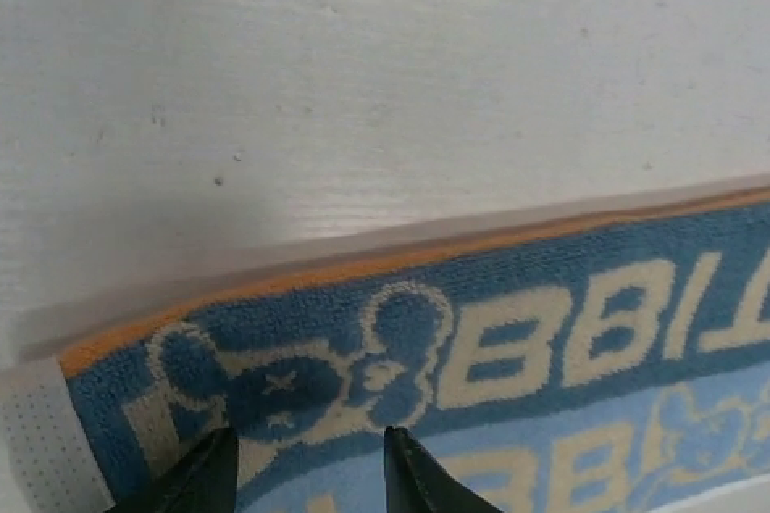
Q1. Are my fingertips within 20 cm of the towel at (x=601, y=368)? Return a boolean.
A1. True

